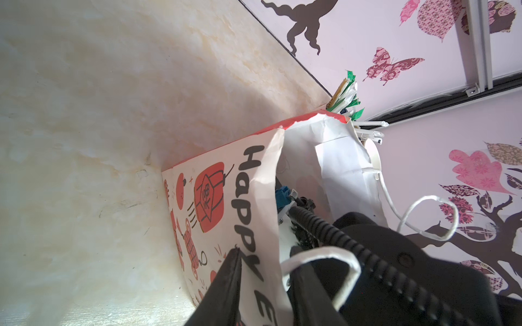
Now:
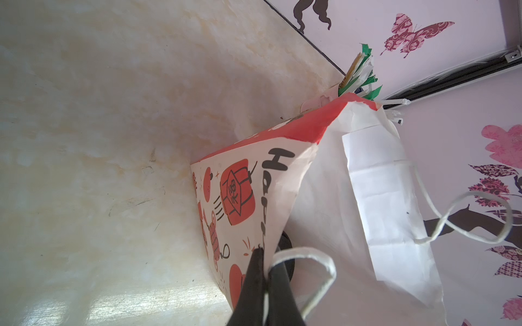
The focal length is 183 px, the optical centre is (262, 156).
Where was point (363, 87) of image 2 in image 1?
[347, 108]
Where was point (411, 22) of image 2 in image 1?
[389, 55]
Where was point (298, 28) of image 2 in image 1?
[291, 51]
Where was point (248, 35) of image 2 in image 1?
[245, 53]
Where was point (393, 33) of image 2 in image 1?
[374, 63]
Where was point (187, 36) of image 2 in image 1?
[189, 49]
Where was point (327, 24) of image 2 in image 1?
[316, 50]
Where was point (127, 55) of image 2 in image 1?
[130, 61]
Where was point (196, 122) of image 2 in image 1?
[192, 130]
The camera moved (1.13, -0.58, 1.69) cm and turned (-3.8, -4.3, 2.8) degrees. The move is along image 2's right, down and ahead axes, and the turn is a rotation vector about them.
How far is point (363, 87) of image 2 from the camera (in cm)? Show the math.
In image 1: (347, 108)
Lens distortion: small
Without the rotation = (347, 108) rotated by (3.8, 4.3, -2.8) degrees = (363, 88)
Disparity in y = 88 - 87 = 1 px, too small to triangulate
Depth by eye ≈ 37.1 cm
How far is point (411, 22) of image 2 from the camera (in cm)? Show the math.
In image 1: (389, 55)
Lens distortion: small, but non-square pixels can throw off triangulation
Depth by eye ≈ 56.6 cm
